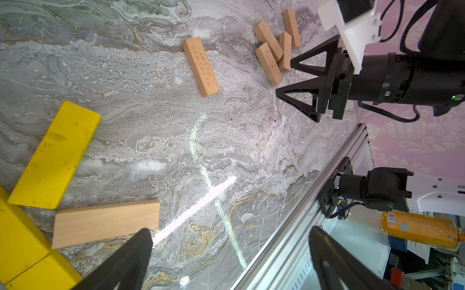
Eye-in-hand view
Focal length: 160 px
1. How wide must the gripper open to fit around the slanted wood block?
roughly 1.3 in
2. Tell me the distance between the camera and the slanted wood block.
roughly 6.5 in
